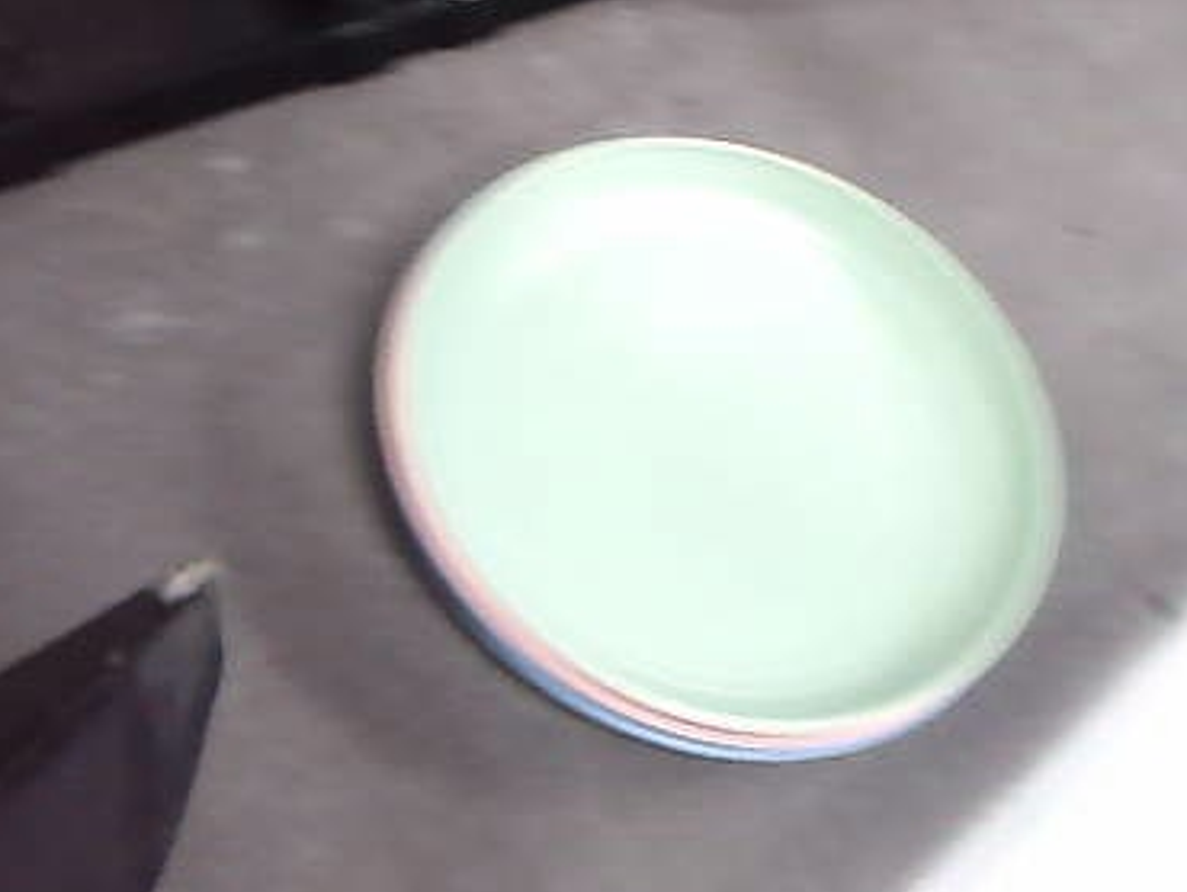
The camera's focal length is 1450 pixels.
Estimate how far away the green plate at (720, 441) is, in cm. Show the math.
True size ≈ 21.6 cm
Edge pixels: (412, 273), (1031, 611)
Apparent size = sqrt((1031 - 412)^2 + (611 - 273)^2) = 705 px
Distance = focal length * true size / apparent size = 1450 * 21.6 / 705 = 44.4 cm
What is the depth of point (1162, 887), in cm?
42.8
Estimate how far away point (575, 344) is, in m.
0.473
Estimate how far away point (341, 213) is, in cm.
48.9
